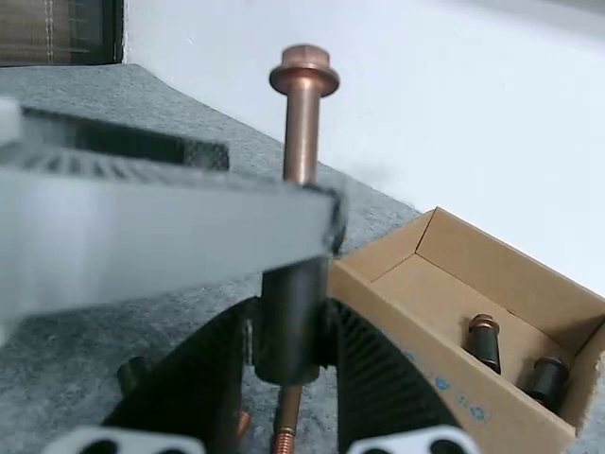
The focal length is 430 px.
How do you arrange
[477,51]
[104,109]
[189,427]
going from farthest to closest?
[104,109], [477,51], [189,427]

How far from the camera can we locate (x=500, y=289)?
350mm

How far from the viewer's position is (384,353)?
10.3cm

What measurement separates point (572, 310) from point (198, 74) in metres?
0.538

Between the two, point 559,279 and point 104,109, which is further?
point 104,109

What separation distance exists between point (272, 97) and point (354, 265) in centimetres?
33.2

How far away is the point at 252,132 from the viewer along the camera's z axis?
55.8cm

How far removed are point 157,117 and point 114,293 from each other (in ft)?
1.701

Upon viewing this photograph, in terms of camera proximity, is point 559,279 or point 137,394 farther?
point 559,279

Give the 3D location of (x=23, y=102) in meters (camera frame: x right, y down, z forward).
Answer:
(-0.326, -0.140, 0.478)

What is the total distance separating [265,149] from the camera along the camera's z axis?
520 millimetres

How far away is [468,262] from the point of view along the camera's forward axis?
0.361m

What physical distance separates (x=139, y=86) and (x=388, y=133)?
14.57 inches

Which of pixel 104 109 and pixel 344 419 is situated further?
pixel 104 109

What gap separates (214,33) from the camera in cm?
57.0

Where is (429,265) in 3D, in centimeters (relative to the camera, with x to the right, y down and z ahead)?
(10.3, 3.4, 38.1)

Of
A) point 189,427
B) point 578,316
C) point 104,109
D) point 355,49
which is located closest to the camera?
point 189,427

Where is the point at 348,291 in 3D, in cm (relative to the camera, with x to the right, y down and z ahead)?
(2.1, 3.9, 25.9)

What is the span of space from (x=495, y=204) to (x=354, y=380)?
0.387m

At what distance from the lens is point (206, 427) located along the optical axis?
2.96 inches

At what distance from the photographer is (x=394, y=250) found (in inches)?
13.47

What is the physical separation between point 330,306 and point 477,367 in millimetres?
133

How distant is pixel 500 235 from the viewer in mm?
440
